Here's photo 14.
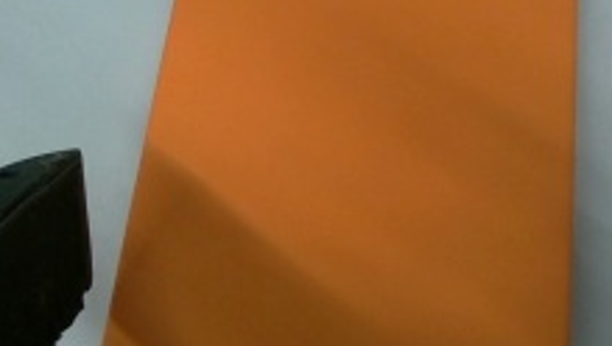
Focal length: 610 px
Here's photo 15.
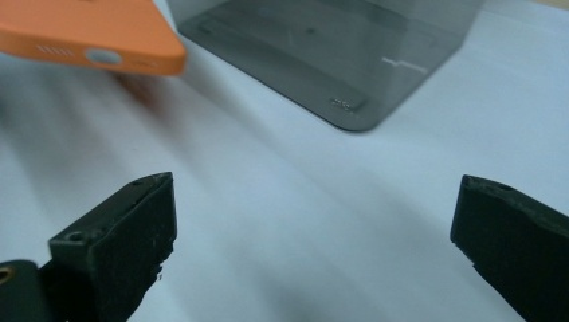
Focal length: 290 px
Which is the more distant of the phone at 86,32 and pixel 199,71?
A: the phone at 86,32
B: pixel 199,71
B: pixel 199,71
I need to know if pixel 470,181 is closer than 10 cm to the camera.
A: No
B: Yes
B: Yes
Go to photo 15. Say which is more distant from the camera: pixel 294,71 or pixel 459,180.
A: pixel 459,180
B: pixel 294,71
B: pixel 294,71
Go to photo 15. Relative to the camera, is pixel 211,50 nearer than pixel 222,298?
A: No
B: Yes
A: No
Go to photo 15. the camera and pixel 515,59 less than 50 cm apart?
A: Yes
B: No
A: Yes
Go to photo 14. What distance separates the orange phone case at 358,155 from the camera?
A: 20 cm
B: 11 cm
B: 11 cm
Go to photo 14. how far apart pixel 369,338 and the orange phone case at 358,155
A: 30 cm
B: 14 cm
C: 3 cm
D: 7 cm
C: 3 cm
